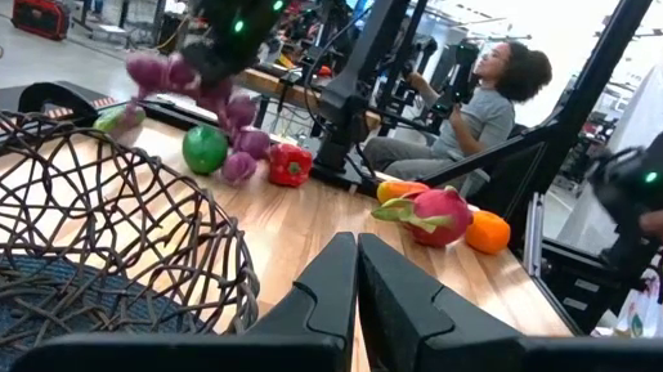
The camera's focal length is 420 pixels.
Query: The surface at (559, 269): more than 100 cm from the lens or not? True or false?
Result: False.
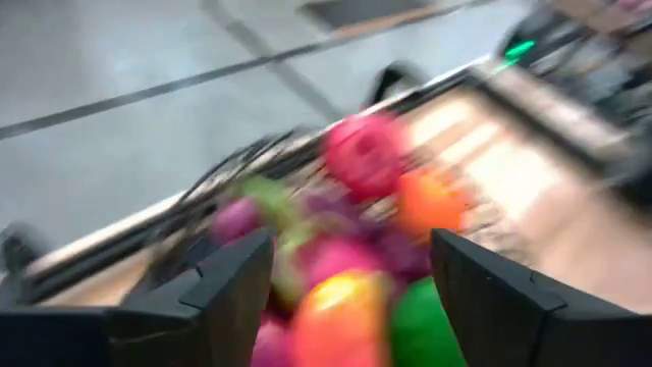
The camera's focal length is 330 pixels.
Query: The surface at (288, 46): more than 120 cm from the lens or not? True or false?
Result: True.
